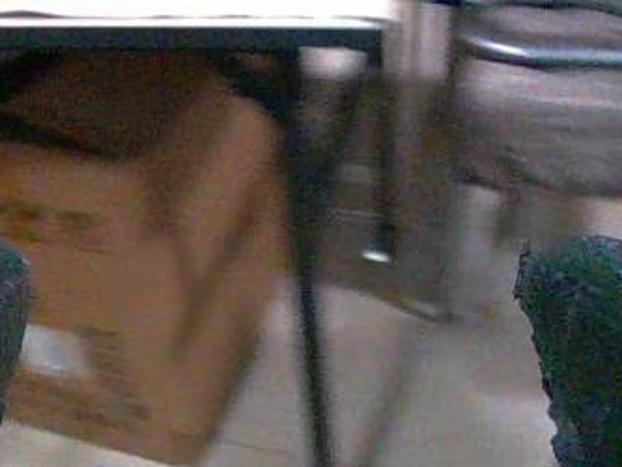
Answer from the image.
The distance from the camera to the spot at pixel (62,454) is 1.002 meters.
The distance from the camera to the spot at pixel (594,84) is 0.949 meters.
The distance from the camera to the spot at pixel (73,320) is 0.873 meters.
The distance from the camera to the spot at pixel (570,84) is 0.953 meters.
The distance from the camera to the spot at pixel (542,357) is 0.100 meters.
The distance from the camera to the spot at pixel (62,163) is 0.767 meters.
